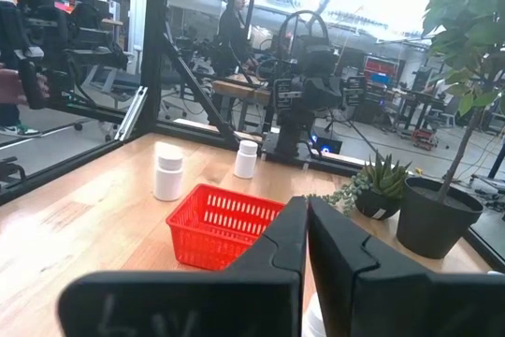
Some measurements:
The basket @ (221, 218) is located 0.335 metres from the end effector's fingertips.
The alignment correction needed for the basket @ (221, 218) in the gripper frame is 0.087 metres left and 0.161 metres down.
